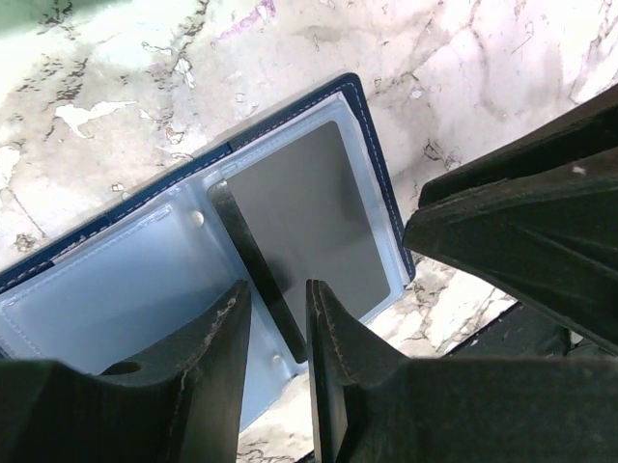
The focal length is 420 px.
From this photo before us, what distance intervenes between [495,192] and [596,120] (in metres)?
0.036

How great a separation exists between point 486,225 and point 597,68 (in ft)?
0.659

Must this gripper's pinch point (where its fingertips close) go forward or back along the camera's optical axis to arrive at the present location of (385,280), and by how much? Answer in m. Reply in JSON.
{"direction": "forward", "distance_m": 0.044}

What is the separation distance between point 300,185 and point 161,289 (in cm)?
6.1

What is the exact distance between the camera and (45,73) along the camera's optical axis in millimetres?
109

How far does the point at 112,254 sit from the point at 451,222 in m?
0.105

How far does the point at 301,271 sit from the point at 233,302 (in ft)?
0.170

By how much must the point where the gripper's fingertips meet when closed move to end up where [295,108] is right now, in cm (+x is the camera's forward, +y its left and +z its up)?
(0.2, -0.5, 6.5)

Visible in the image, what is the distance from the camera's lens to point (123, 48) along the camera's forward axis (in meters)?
0.118

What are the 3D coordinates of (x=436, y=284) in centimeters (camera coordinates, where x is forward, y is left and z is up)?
(22.5, -6.8, -2.8)

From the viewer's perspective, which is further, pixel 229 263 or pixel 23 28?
pixel 229 263

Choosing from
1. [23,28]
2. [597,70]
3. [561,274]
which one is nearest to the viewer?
[23,28]

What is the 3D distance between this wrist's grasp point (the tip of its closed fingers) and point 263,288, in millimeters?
10

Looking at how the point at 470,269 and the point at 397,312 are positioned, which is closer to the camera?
the point at 470,269

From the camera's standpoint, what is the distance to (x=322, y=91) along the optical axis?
155 mm

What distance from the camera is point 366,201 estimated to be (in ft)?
0.573

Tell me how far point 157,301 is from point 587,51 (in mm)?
271

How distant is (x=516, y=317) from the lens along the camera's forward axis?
281 mm

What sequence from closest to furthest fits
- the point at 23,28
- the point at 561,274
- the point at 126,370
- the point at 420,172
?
the point at 126,370 → the point at 23,28 → the point at 561,274 → the point at 420,172

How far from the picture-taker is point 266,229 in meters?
0.152

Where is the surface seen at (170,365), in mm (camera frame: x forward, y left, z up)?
(73, 25, -24)

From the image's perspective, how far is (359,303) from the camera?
18.7cm

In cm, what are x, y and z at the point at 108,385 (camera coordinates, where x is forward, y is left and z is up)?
(4.1, 2.0, -1.5)

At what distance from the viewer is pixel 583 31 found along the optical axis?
0.238 m

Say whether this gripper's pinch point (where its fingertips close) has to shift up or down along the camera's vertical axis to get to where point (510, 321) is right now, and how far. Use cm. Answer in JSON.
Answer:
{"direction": "down", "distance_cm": 4.0}

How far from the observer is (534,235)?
0.401 ft

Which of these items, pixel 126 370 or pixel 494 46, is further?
pixel 494 46
